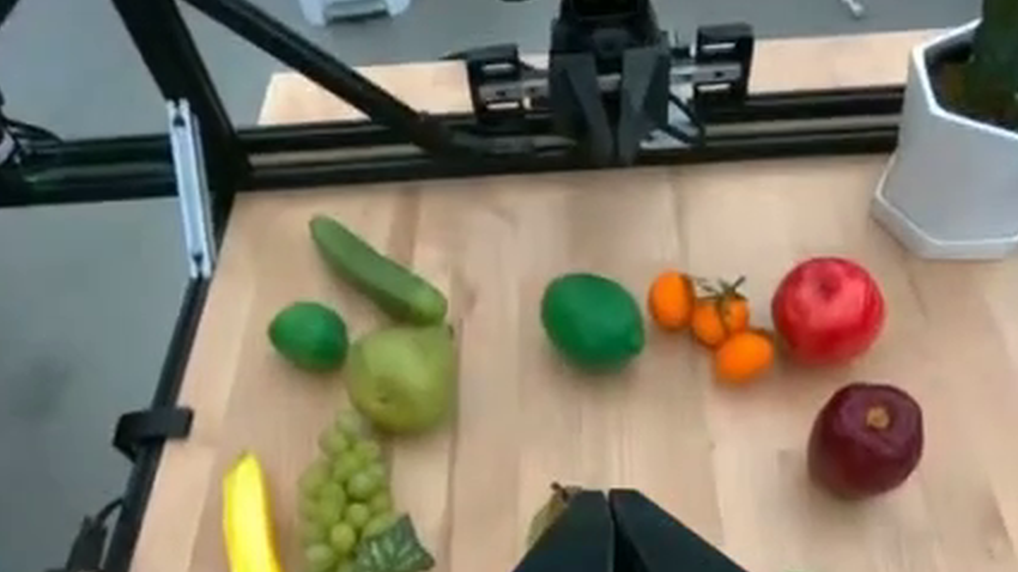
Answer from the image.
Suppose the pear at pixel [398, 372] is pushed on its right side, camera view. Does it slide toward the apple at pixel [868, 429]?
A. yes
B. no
B.
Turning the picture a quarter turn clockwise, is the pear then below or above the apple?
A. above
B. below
A.
